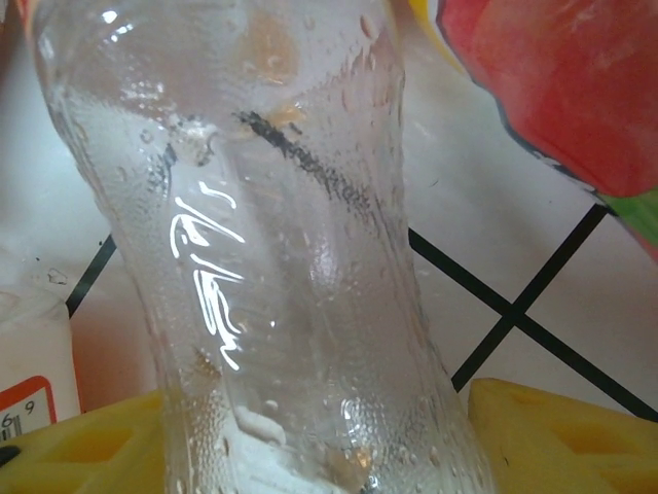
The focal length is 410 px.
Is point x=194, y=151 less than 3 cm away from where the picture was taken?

nope

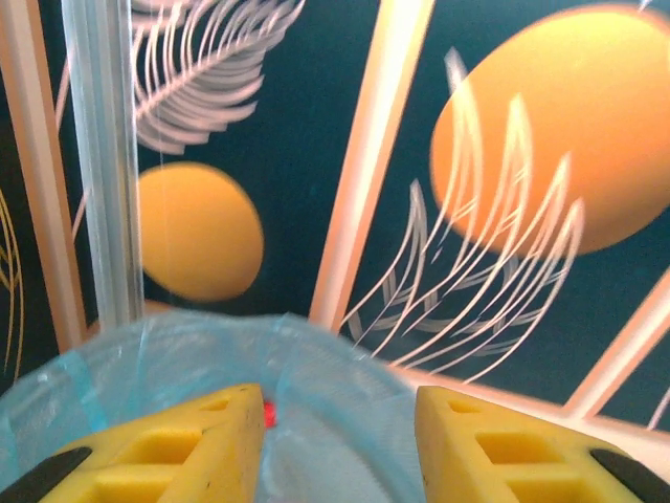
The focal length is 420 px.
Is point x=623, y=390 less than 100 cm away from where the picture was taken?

yep

